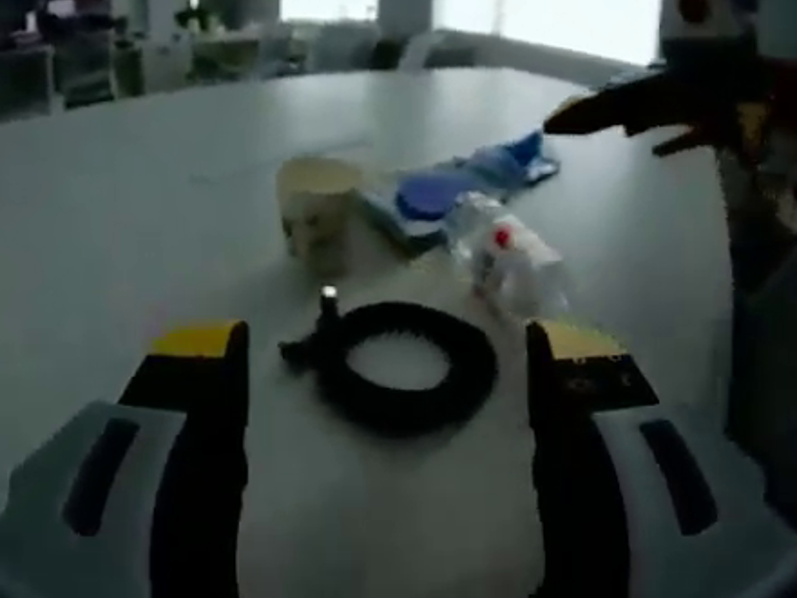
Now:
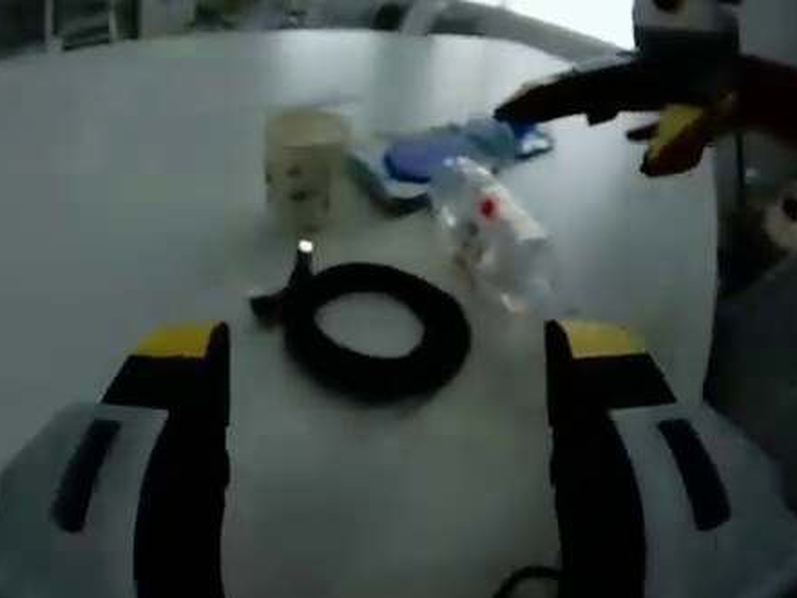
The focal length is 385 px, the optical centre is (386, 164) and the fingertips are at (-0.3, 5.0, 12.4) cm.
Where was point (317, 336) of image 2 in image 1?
[348, 376]
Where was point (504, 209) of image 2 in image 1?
[517, 237]
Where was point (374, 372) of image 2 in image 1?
[402, 405]
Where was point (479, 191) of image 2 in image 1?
[491, 222]
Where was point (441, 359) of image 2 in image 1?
[468, 388]
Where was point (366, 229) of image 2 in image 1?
[386, 270]
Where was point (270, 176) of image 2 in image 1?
[289, 227]
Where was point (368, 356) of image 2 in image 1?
[397, 389]
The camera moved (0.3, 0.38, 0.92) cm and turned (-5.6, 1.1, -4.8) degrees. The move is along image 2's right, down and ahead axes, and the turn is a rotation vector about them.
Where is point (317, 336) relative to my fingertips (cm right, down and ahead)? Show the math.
Same point in image 1: (348, 376)
Lens distortion: too large to triangulate
Depth by eye ≈ 19.2 cm
Right of the camera ≈ -3.7 cm
Down from the camera ≈ 9.3 cm
From the fingertips = (right, down, depth) - fingertips = (-3.7, 9.3, 19.2) - (-0.3, 5.0, 12.4) = (-3.4, 4.3, 6.8) cm
Between the fingers? no
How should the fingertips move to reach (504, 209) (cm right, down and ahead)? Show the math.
Same point in image 1: (517, 237)
Lens distortion: small
Corrected for the turn = (517, 237) rotated by (5.6, -1.1, 4.8) degrees = (502, 208)
Parallax in x = 502 - 504 = -2 px, too small to triangulate
Depth by eye ≈ 26.4 cm
Right of the camera ≈ 8.4 cm
Down from the camera ≈ 3.2 cm
From the fingertips = (right, down, depth) - fingertips = (8.4, 3.2, 26.4) - (-0.3, 5.0, 12.4) = (8.7, -1.8, 14.0) cm
Between the fingers? no
